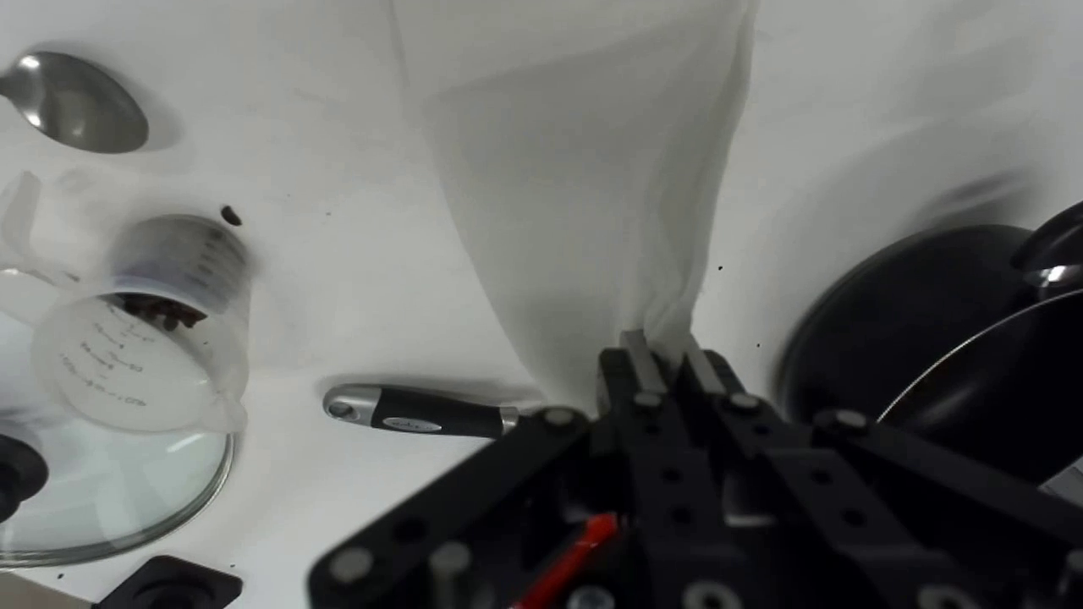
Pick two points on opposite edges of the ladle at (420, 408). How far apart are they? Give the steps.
True span ≈ 3.1 cm
Edge pixels: (418, 434), (423, 388)
Apparent span = √((423 − 418)² + (434 − 388)²) = 46 px
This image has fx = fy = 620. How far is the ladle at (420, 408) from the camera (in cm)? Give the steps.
Depth = focal length × true span / apparent span = 620 × 3.1 / 46 = 41.8 cm
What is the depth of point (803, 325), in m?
0.494
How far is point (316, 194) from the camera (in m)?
0.336
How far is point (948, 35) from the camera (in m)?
0.372
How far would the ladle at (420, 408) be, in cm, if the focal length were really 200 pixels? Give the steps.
Depth = focal length × true span / apparent span = 200 × 3.1 / 46 = 13.5 cm
